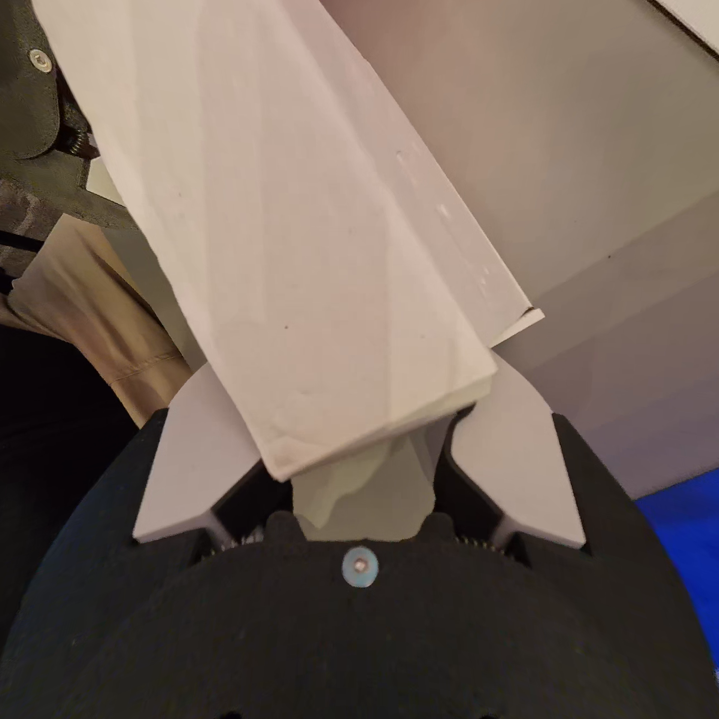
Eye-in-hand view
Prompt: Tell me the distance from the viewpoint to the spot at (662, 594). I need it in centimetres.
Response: Maybe 5.0 centimetres.

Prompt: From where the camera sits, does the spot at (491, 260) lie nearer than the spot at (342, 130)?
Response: no

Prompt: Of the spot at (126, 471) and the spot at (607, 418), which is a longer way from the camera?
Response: It's the spot at (607, 418).

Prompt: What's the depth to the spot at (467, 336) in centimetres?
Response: Estimated at 6.1 centimetres.

